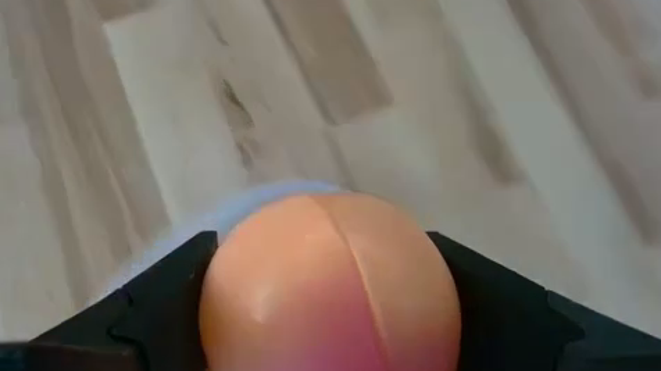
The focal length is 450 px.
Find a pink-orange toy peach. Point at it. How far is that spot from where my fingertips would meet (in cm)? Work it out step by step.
Where the fingertips would meet: pixel (328, 258), depth ≈ 11.0 cm
Pink-orange toy peach: pixel (331, 303), depth ≈ 7.2 cm
Ahead = object depth - fingertip depth = 7.2 - 11.0 = -3.8 cm
Right of the fingertips ≈ -0.3 cm
Down from the fingertips ≈ 0.1 cm
Total distance = √(ahead² + right² + down²) = √((-3.8)² + (-0.3)² + 0.1²) = 3.8 cm
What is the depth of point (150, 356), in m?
0.062
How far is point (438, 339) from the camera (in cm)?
7.5
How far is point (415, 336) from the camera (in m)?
0.073
